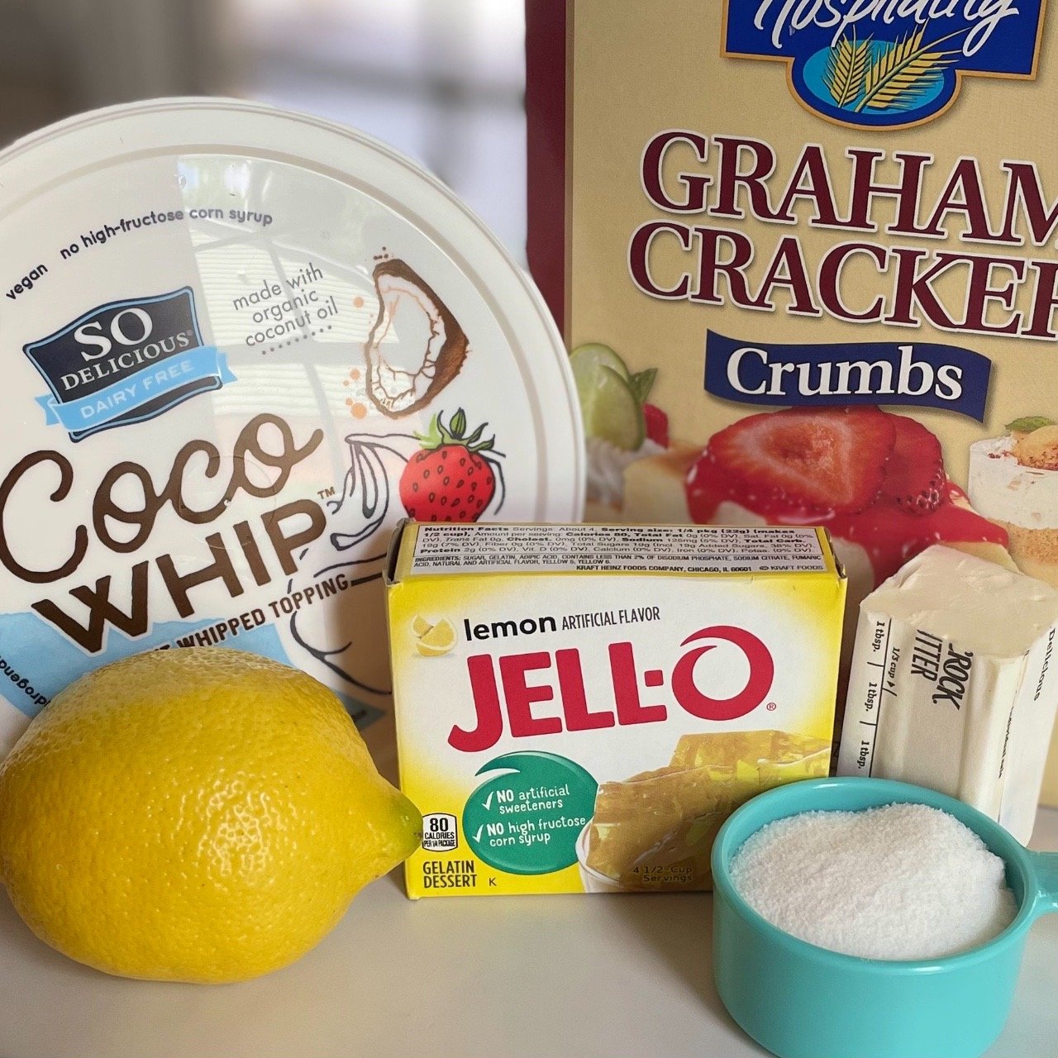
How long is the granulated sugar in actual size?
5.1 centimeters
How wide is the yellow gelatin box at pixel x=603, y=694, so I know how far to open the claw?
8.9 centimeters
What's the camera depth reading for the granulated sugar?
30.5 centimeters
